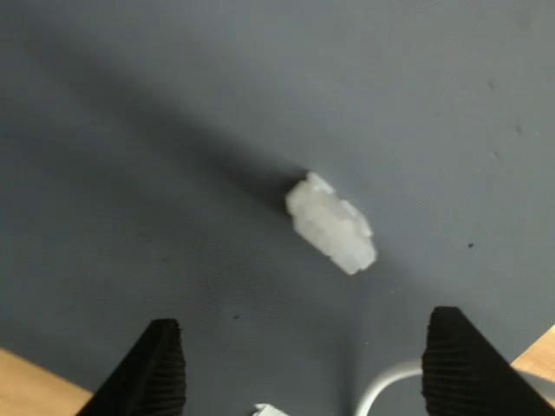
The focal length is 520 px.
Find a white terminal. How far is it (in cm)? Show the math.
Position in the image: (326, 220)
Endpoints: (292, 189), (373, 262)
Size in pixels = √((373 − 292)² + (262 − 189)²) = 109 px
Actual size ≈ 3.0 cm
Depth = focal length × actual size ÷ size in pixels = 520 × 3.0 ÷ 109 = 14.3 cm
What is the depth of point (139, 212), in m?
0.161
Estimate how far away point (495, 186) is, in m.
0.163
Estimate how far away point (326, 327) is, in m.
0.182
